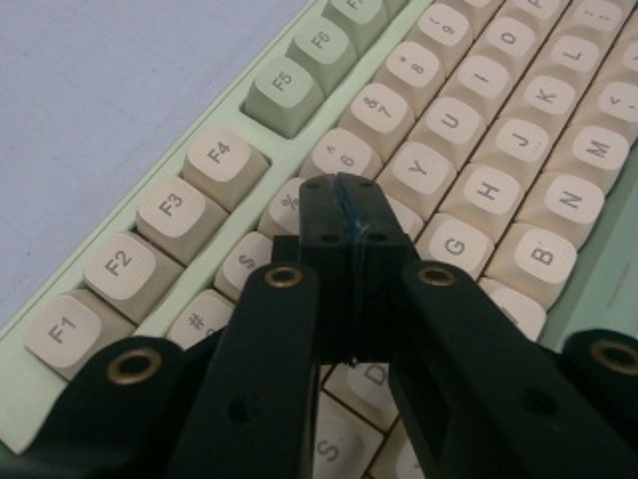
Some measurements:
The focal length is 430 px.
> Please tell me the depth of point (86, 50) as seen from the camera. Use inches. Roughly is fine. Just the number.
7
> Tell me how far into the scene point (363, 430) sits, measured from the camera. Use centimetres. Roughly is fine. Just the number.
9
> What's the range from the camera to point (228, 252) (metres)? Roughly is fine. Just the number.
0.11
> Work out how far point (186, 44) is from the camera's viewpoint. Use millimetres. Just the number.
185
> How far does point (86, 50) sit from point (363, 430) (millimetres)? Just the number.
191
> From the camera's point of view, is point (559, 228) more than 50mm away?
Yes.
